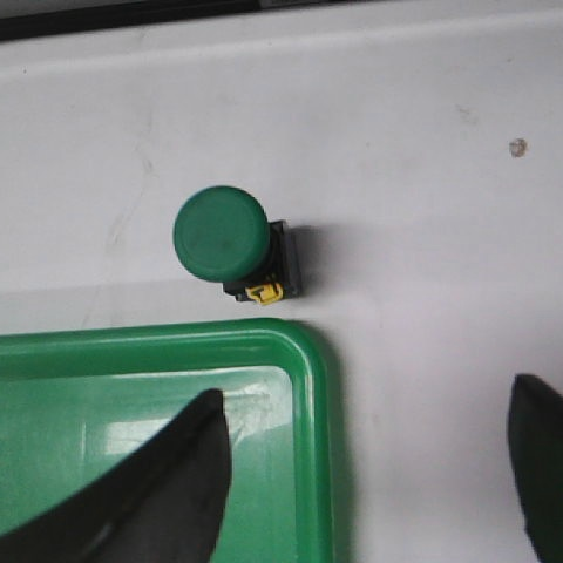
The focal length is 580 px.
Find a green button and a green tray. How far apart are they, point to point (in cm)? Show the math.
Green button: pixel (221, 229), depth ≈ 23.1 cm
Green tray: pixel (77, 398), depth ≈ 30.1 cm
Difference in the image plane ≈ 12.3 cm
Depth difference = 30.1 − 23.1 = 7.0 cm
Total distance = √(difference in the image plane² + depth difference²) = √(12.3² + 7.0²) = 14.2 cm
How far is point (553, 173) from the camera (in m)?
0.300
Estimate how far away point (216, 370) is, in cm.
29.7
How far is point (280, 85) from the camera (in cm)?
32.7
